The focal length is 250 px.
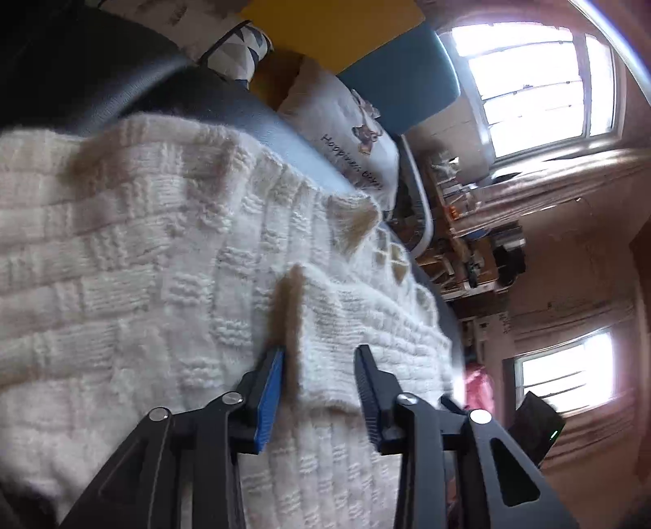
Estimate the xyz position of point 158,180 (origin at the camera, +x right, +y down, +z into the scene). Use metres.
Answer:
(-0.066, -0.042, 0.081)

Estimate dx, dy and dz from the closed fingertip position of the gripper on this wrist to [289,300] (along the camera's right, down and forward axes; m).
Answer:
(-0.016, -0.026, 0.000)

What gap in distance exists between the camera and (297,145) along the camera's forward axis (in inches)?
8.57

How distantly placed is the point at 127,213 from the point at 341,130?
0.641m

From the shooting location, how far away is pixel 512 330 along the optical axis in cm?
224.5

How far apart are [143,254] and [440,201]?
1.245 metres

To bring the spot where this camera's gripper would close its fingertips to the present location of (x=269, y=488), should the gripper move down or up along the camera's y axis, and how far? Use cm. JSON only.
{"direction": "down", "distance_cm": 6.4}

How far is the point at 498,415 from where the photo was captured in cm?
204.2

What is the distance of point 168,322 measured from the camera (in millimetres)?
80

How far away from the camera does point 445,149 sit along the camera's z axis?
118.4cm

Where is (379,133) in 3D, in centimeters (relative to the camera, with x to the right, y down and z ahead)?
(19.2, -48.6, 69.1)

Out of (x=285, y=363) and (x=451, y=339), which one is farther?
(x=451, y=339)

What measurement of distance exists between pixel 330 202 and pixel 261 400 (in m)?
0.155

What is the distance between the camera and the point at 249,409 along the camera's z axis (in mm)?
73

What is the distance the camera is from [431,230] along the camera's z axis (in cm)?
74.6

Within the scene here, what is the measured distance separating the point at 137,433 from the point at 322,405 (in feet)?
0.321

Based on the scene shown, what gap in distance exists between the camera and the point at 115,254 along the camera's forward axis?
0.220 ft

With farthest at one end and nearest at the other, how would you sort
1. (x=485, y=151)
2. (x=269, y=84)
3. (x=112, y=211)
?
(x=485, y=151) > (x=269, y=84) > (x=112, y=211)

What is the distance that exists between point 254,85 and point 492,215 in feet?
5.370

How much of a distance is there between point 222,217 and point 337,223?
0.105m

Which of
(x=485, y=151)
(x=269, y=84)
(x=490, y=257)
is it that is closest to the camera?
(x=269, y=84)

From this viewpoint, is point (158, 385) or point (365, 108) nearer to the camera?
point (158, 385)

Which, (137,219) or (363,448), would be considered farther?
(363,448)

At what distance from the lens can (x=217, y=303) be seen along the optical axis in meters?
0.099

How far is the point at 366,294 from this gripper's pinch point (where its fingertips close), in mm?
78

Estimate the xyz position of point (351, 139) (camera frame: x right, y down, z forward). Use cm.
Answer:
(8.4, -39.5, 60.3)

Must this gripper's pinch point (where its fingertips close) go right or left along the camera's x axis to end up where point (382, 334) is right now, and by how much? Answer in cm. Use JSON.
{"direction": "right", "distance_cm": 5.3}
